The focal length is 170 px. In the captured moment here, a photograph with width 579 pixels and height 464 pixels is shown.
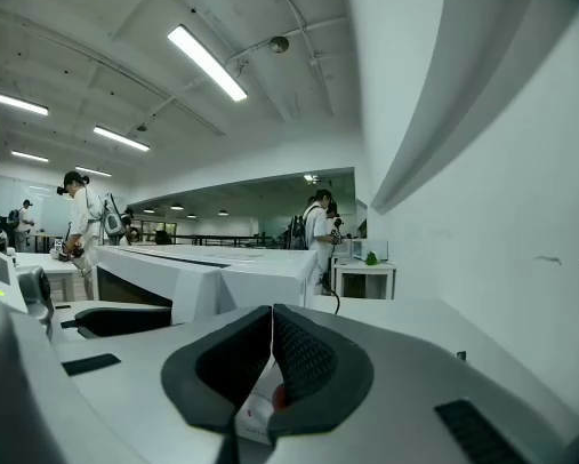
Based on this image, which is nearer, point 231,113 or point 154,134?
point 231,113

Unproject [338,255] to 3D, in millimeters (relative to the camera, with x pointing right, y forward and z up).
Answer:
(665, 2312, -320)

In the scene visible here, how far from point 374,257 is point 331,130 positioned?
2153mm

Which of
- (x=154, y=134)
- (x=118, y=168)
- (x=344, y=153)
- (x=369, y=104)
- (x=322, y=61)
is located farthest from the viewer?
(x=118, y=168)

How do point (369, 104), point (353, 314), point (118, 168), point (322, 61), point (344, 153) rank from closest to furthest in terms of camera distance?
point (353, 314)
point (369, 104)
point (322, 61)
point (344, 153)
point (118, 168)

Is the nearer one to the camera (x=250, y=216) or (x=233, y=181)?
(x=233, y=181)

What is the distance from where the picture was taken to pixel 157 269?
0.516 ft

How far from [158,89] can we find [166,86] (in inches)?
6.42

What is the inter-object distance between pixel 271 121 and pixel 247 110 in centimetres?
52.3

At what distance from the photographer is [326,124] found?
2.630 metres

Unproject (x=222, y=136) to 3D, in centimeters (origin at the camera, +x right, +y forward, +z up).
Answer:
(-152.8, 343.8, 218.7)

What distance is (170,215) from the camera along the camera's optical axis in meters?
5.117

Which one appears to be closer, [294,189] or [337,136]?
[337,136]

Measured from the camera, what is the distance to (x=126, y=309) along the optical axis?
0.357ft

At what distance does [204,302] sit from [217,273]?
2.9 centimetres

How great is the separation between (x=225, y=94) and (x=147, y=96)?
1613 mm

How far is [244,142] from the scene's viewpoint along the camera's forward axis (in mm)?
3211

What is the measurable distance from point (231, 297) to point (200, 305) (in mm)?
31

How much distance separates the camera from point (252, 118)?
2.961m

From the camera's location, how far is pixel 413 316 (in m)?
0.550

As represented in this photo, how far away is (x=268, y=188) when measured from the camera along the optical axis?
4675 millimetres

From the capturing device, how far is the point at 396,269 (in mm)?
1540

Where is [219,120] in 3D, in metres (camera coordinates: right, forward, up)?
(-1.397, 2.941, 2.269)
